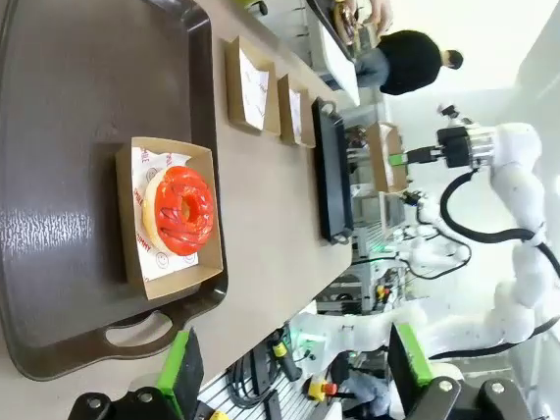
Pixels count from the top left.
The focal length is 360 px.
> For the red donut seen at (181, 210) and the brown tray seen at (67, 97), which is farther from the camera?
the red donut
> What depth does the camera see pixel (536, 410) at (millimeters)?
~2767 mm
> distance from camera to pixel (538, 226) (millimeters)?
~639 mm
> Depth of pixel (483, 11) from the viewer (millimeters)?
~3224 mm
